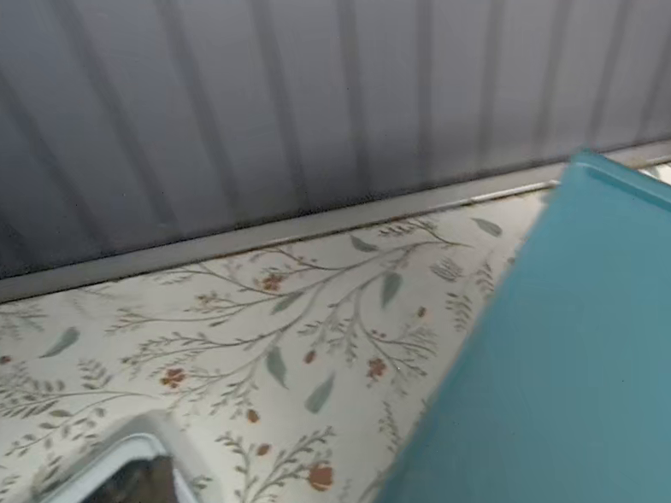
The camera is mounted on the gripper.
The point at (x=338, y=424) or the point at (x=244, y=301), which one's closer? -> the point at (x=338, y=424)
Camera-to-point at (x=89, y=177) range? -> around 0.484 metres
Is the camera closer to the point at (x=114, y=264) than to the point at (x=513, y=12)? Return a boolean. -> false
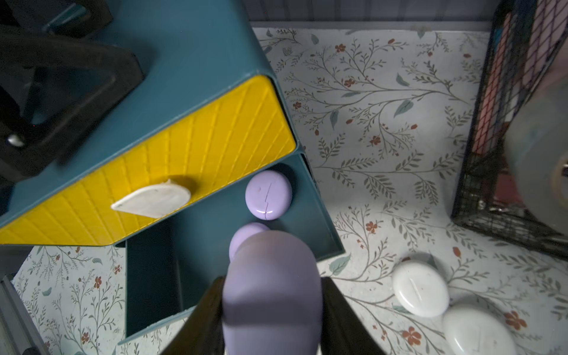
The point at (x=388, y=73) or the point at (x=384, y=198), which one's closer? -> the point at (x=384, y=198)
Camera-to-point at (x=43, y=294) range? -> around 0.390 metres
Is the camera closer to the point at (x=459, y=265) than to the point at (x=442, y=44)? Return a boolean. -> true
